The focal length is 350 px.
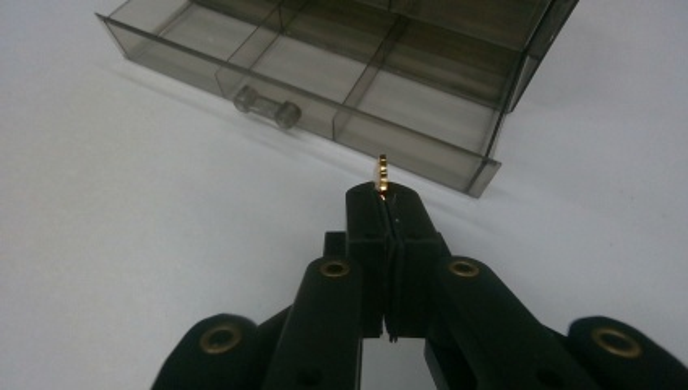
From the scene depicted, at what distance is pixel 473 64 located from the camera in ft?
0.653

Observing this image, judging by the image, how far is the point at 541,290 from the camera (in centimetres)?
15.1

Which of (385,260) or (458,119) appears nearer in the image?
(385,260)

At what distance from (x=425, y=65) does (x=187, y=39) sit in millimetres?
155

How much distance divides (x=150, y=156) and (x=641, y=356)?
0.201 m

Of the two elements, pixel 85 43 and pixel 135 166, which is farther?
pixel 85 43

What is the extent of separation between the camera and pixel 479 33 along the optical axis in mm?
172

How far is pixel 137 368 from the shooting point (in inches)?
5.28

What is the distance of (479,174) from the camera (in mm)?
156

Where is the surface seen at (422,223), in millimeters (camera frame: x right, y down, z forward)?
(19, 7, 86)

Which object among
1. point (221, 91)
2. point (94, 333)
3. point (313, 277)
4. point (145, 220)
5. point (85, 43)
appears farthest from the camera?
point (85, 43)

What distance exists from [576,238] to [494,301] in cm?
12.9

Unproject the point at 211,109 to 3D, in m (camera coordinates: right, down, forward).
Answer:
(-0.074, -0.049, 0.200)

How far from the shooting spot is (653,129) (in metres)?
0.196

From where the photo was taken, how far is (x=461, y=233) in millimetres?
164

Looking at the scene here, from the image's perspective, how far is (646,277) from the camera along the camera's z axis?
0.154m

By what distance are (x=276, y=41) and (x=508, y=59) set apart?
141 millimetres
